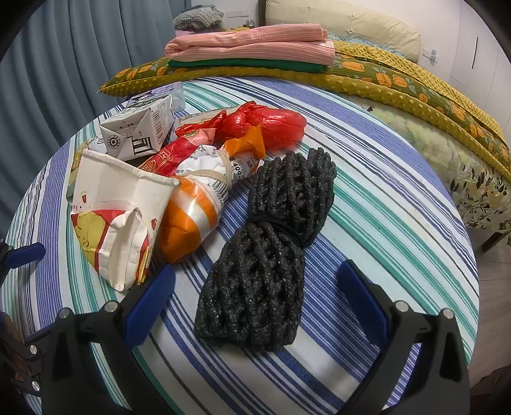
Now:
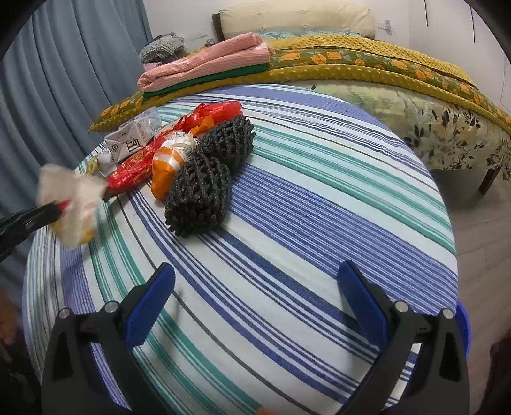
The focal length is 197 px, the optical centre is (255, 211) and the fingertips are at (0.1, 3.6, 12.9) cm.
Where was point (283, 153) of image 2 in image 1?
[360, 222]
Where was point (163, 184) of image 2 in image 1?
[176, 250]
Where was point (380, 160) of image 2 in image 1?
[448, 254]
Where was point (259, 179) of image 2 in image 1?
[330, 263]
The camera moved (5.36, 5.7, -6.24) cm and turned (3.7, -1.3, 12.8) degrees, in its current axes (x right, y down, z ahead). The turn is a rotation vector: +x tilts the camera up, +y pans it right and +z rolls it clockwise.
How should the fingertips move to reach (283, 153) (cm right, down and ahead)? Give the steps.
In image 1: (360, 222)
Lens distortion: too large to triangulate
Depth ≈ 19.1 cm
Right of the camera ≈ 2.8 cm
Down from the camera ≈ -5.8 cm
Offset = (right, down, depth) - fingertips = (2.8, -5.8, 19.1) - (0.1, 3.6, 12.9) = (2.7, -9.4, 6.2) cm
Between the fingers? no
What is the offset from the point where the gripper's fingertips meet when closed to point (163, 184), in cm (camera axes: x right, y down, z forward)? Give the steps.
In image 1: (176, 250)
Lens distortion: small
Corrected for the turn = (176, 250) rotated by (-3.7, 1.3, -12.8) degrees = (192, 279)
Disparity in y = 279 - 184 = 95 px
Pixels from centre = 279 - 211 = 68 px
Depth = (focal length * move down - pixels from centre * move ahead) / disparity = (197 * 5.7 - 68 * (-6.24)) / 95 = (1122.9 - (-424.32)) / 95 = 1547.22 / 95 = 16.3 cm
Right of the camera ≈ -8.3 cm
Down from the camera ≈ -2.4 cm
Offset = (right, down, depth) - fingertips = (-8.3, -2.4, 16.3) - (0.1, 3.6, 12.9) = (-8.4, -6.0, 3.4) cm
Between the fingers? no
